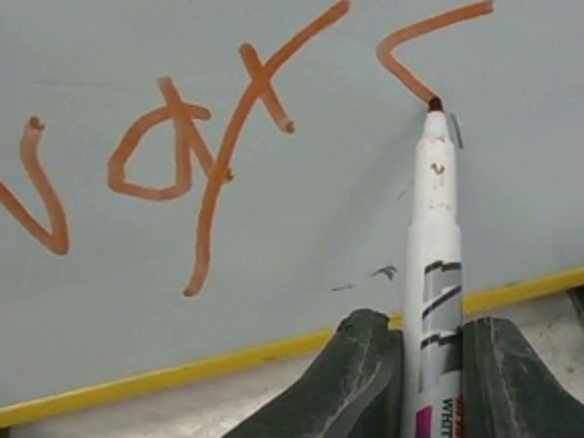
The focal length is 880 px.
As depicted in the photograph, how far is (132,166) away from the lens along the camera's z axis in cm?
17.7

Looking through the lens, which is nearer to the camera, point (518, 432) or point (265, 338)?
point (518, 432)

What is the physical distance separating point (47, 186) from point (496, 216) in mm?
95

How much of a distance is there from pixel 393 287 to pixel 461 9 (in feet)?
0.233

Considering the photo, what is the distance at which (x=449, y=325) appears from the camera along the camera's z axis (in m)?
0.140

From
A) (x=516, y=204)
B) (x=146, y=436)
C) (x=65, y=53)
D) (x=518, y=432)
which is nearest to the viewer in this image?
(x=518, y=432)

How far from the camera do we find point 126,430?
0.754 ft

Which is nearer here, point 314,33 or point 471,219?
point 314,33

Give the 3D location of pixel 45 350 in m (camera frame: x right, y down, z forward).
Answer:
(-0.053, 0.029, 0.204)

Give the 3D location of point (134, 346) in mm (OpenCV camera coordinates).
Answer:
(-34, 29, 207)

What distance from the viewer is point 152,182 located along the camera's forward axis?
18.0 centimetres

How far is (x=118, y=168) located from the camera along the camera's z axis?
177 mm

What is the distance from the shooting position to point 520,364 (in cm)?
11.0

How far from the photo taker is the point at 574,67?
175 millimetres

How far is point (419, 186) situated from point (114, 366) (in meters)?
0.089

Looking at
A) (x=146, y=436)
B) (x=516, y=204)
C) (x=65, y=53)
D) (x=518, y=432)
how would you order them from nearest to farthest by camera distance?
(x=518, y=432) → (x=65, y=53) → (x=516, y=204) → (x=146, y=436)

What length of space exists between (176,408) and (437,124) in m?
0.106

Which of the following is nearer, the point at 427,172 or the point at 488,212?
the point at 427,172

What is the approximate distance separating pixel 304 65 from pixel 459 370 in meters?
0.067

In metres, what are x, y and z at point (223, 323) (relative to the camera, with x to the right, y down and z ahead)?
(-0.015, 0.024, 0.206)

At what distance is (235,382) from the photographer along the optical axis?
23.2 cm

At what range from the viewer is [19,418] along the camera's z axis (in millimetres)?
214

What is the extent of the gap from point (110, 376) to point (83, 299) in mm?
25
